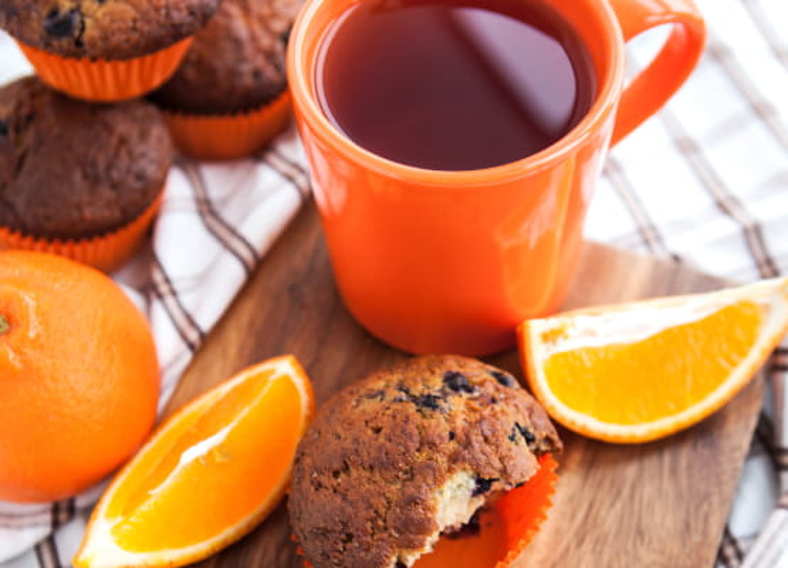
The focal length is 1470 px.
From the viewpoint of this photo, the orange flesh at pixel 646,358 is 45.7 cm away.
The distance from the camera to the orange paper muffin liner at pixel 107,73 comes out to 47.0 cm.
